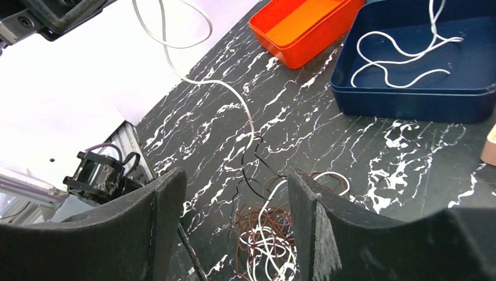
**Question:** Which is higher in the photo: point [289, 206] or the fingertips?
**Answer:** the fingertips

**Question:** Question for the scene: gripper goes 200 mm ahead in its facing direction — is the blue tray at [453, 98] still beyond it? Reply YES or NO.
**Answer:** NO

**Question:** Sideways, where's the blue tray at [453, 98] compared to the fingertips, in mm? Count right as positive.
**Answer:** 235

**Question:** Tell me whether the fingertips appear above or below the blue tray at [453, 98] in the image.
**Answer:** below

